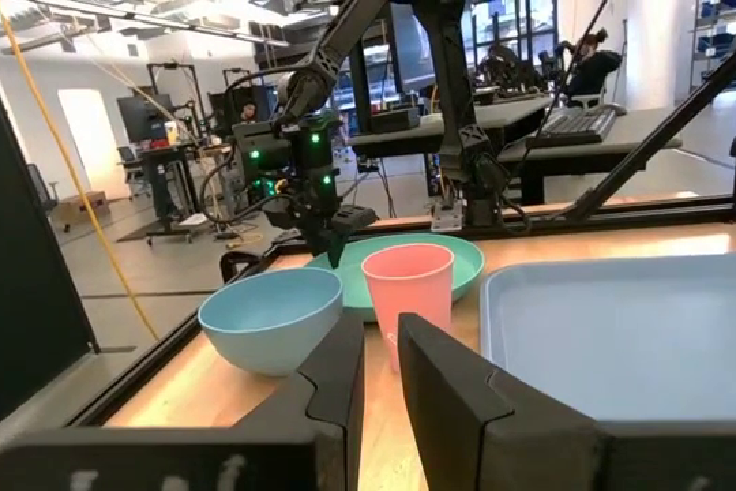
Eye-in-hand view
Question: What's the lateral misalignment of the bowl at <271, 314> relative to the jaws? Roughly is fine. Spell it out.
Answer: Left by three inches

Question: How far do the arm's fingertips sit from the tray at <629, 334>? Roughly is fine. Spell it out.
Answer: Sixteen inches

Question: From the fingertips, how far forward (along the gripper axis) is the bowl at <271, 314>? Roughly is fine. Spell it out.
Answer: Fifteen inches

